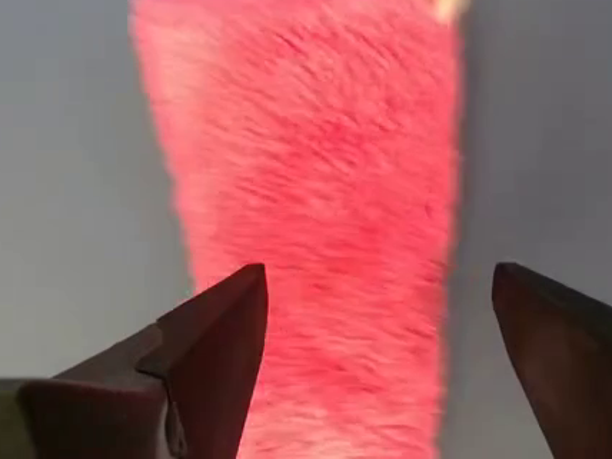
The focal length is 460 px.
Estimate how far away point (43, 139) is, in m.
0.159
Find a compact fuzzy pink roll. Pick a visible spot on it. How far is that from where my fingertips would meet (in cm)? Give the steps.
Where the fingertips would meet: pixel (380, 287), depth ≈ 11.0 cm
Compact fuzzy pink roll: pixel (299, 57), depth ≈ 13.1 cm
Forward = object depth − fingertip depth = 13.1 − 11.0 = 2.1 cm
Right of the fingertips ≈ -2.1 cm
Down from the fingertips ≈ -6.1 cm
Total distance = √(forward² + right² + down²) = √(2.1² + (-2.1)² + (-6.1)²) = 6.8 cm
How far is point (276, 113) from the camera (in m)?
0.137
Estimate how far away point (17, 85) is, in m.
0.156
